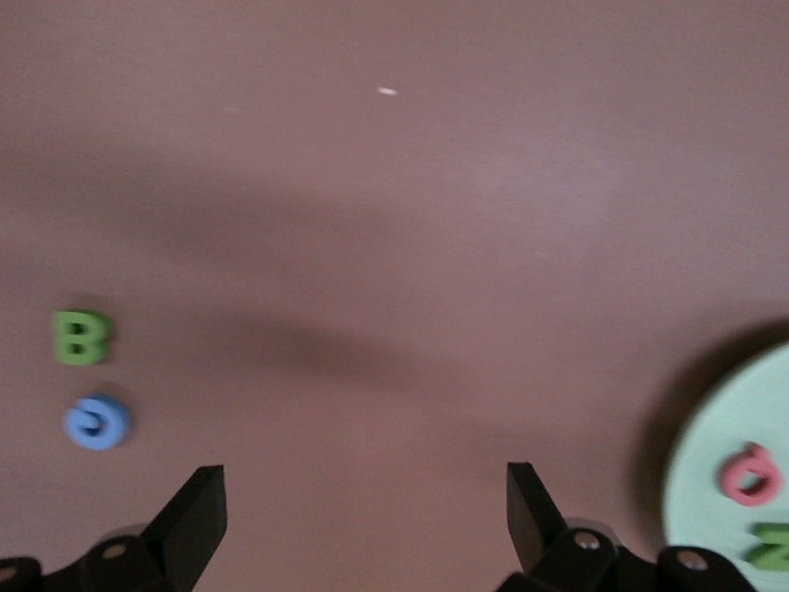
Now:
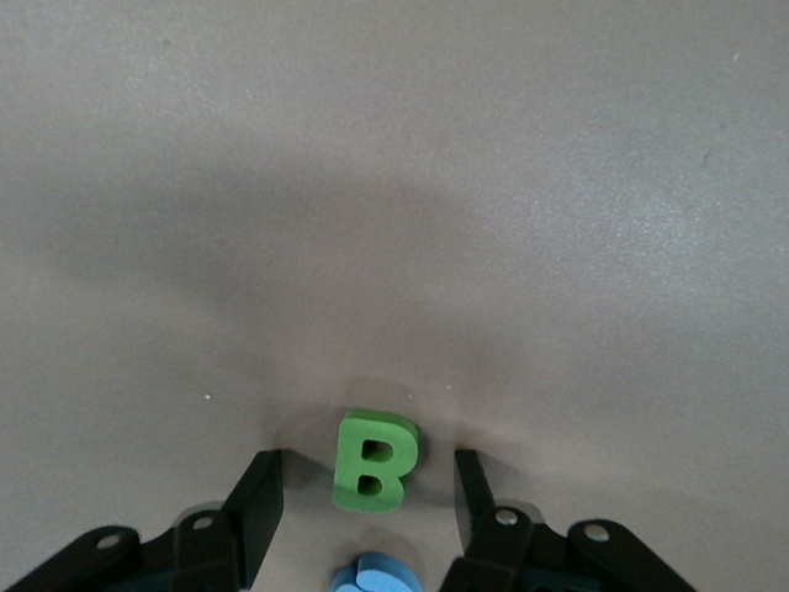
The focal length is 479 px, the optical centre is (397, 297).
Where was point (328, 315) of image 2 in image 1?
[46, 255]
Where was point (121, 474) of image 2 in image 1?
out of view
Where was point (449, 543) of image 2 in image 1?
[136, 384]
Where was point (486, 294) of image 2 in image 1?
[129, 239]
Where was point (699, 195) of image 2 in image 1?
[230, 179]
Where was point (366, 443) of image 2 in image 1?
[72, 325]
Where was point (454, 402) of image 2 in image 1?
[123, 301]
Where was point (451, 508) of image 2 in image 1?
[134, 363]
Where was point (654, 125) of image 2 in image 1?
[199, 143]
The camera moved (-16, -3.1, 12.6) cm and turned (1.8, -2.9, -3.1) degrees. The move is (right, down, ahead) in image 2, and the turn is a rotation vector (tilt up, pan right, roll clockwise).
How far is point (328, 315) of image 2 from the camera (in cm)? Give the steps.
Same point in image 1: (46, 255)
Lens distortion: small
With the camera's turn undone = (46, 255) rotated by (-1.8, 2.9, 3.1) degrees = (85, 254)
Disparity in x = 85 - 328 = -243 px
Pixels from centre = 85 - 397 = -312 px
Depth = (focal length * move right - pixels from centre * move ahead) / disparity = (479 * (-16) - (-312) * 12.6) / (-243) = (-7664 - (-3931.2)) / (-243) = -3732.8 / (-243) = 15.4 cm
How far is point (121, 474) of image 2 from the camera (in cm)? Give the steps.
Same point in image 1: out of view, so can't triangulate
Depth by eye: about 16.2 cm
